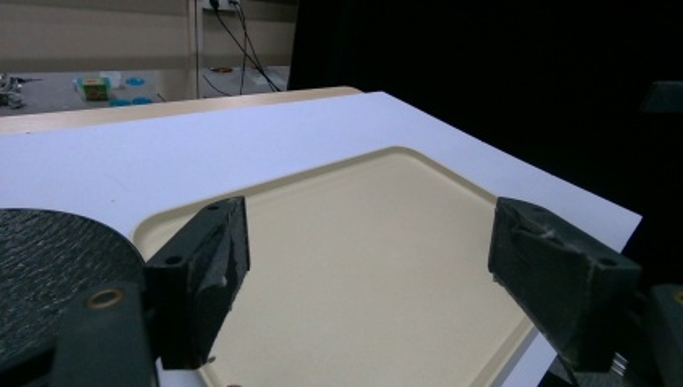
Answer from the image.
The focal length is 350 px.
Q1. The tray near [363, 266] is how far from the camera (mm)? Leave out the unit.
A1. 316

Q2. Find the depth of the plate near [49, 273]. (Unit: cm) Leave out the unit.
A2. 23.7

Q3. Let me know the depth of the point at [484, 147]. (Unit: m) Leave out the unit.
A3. 0.632

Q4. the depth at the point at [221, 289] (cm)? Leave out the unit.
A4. 7.9

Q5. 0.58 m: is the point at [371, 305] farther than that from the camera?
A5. No.

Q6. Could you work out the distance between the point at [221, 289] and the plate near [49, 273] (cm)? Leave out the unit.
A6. 23.6

